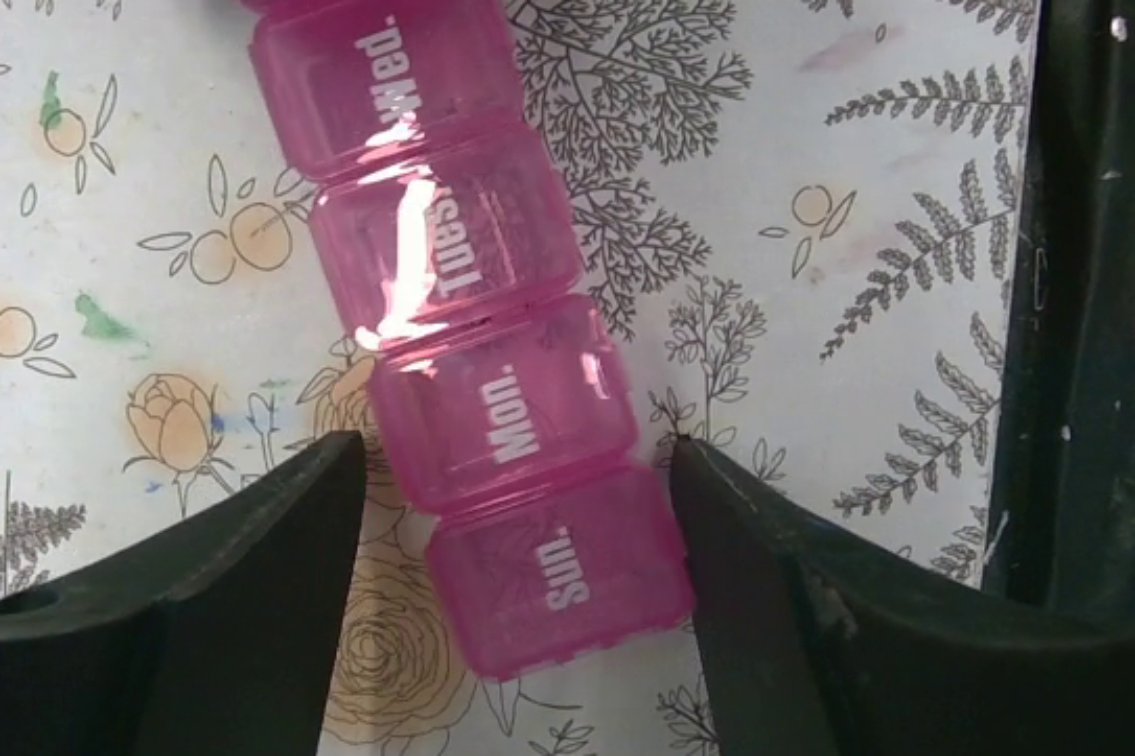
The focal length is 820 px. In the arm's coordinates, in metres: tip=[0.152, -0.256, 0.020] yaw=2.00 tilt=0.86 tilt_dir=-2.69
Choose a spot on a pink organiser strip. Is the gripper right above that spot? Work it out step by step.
Pink organiser strip: pixel (442, 224)
Spot straight below the gripper: (517, 455)
Offset right in the image ~ -0.012 m
Offset up in the image ~ 0.039 m
Image right, in the arm's axes = (cos(yaw), sin(yaw)) = (cos(2.00), sin(2.00)) = (-0.416, 0.909)
Image up, in the arm's axes = (-sin(yaw), cos(yaw)) = (-0.909, -0.416)
Move = offset right * image right + offset up * image up = -0.012 * (-0.416, 0.909) + 0.039 * (-0.909, -0.416) = (-0.030, -0.027) m
Goal = tip + move = (0.152, -0.256) + (-0.030, -0.027) = (0.122, -0.283) m
Distance to move = sqrt((-0.030)**2 + (-0.027)**2) = 0.040 m
Lined up (within 0.02 m)? 0.040 >= 0.02, so no
